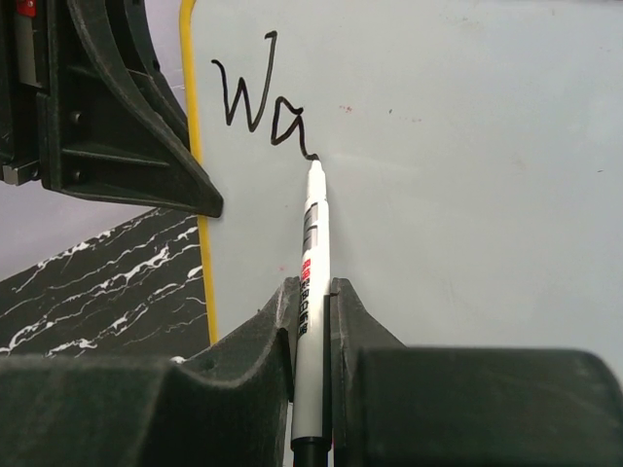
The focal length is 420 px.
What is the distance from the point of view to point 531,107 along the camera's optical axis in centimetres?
15.6

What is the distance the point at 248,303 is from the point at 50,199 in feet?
1.486

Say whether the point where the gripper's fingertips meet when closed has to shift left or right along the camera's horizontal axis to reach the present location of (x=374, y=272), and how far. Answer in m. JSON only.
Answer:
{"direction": "right", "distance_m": 0.030}

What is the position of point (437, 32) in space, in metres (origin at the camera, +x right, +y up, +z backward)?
(0.048, 0.077, -0.158)

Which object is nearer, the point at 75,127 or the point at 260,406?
the point at 260,406

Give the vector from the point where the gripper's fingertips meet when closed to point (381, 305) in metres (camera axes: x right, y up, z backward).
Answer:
(0.035, -0.018, -0.070)

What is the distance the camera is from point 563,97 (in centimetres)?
15.0

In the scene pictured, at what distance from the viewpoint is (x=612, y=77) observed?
5.57 inches

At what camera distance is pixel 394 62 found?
16.9 cm

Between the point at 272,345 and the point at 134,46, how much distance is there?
0.630 ft

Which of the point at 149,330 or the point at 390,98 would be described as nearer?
the point at 390,98

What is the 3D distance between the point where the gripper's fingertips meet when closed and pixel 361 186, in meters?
0.067

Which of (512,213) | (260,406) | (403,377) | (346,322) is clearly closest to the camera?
(403,377)

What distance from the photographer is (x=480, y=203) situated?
0.179 metres

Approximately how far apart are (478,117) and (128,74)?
16.2cm

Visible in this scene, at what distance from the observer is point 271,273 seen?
0.786ft

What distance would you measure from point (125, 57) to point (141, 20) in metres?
0.023

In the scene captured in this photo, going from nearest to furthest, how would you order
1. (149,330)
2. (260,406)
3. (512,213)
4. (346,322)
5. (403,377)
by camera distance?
1. (403,377)
2. (260,406)
3. (346,322)
4. (512,213)
5. (149,330)

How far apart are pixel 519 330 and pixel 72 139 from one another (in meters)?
0.234

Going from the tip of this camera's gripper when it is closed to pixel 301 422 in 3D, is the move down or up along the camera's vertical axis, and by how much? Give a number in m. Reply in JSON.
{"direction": "down", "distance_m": 0.028}

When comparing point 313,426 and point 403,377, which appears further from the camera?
point 313,426

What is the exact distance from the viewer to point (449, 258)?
19.4cm

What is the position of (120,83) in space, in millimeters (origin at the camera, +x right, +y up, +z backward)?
(-87, 69, -199)

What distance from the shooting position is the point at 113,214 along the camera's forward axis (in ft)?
2.011

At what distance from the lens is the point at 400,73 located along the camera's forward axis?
170mm

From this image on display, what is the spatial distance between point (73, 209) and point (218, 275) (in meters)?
0.443

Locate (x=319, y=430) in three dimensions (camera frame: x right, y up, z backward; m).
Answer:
(0.002, -0.048, -0.103)
